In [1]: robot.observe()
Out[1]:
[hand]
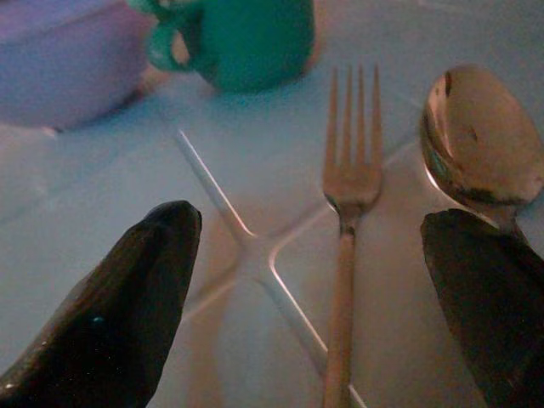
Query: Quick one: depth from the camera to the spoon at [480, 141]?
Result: 12.0 cm.
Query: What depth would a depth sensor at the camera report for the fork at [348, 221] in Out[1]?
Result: 12.0 cm.
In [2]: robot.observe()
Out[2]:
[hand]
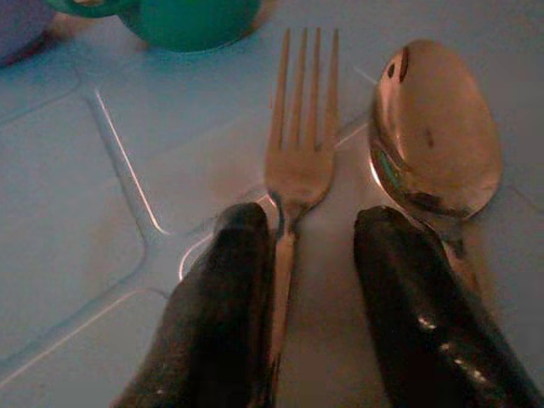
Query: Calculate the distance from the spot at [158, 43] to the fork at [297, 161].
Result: 9.7 cm.
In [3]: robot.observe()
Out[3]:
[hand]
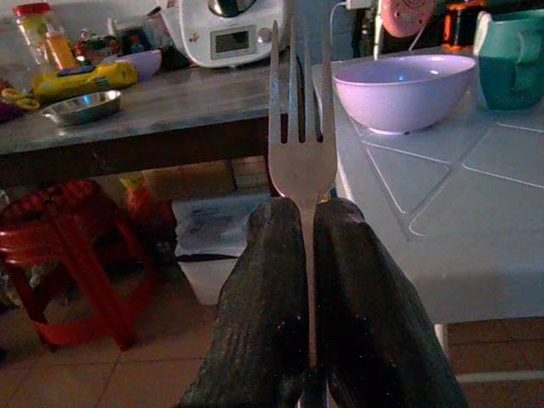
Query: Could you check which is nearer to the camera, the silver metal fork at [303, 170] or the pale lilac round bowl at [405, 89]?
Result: The silver metal fork.
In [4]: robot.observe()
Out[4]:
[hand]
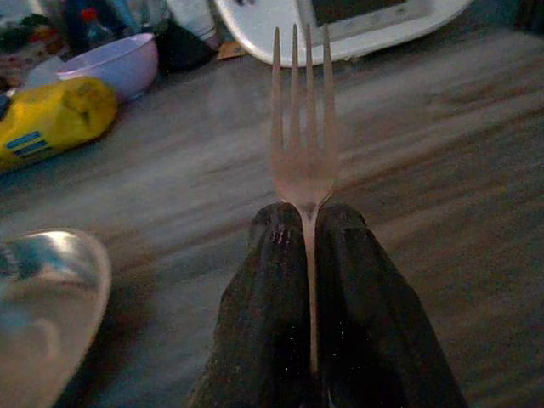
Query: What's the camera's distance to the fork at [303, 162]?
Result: 11.9 cm.
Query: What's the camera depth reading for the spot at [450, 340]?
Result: 12.7 cm.
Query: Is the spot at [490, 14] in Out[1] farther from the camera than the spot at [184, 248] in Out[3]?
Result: No.
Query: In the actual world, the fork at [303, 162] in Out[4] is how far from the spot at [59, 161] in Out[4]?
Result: 34.4 cm.
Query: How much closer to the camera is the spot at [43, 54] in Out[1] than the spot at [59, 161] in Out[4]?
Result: 20.8 cm.
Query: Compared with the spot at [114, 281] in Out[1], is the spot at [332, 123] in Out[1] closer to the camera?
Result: No.
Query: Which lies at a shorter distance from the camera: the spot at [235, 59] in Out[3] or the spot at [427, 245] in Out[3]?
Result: The spot at [427, 245] in Out[3].
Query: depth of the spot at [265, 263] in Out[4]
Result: 7.0 cm.
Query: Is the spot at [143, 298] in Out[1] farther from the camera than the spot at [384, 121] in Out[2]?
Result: No.
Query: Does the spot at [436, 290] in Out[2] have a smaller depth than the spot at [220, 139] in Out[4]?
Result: Yes.
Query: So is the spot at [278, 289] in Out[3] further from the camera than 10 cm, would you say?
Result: No.
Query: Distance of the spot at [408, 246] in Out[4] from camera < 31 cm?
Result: Yes.
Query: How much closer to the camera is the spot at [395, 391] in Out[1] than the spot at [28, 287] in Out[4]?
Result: 11.4 cm.
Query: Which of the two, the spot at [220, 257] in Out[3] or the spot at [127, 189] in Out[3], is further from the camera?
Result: The spot at [127, 189] in Out[3].
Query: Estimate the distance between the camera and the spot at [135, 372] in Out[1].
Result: 6.4 cm.
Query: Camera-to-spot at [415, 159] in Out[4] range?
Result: 21.5 cm.
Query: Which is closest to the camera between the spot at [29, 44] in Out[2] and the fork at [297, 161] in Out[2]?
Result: The fork at [297, 161] in Out[2].
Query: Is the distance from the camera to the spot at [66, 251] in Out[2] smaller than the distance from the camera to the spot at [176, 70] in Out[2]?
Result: Yes.
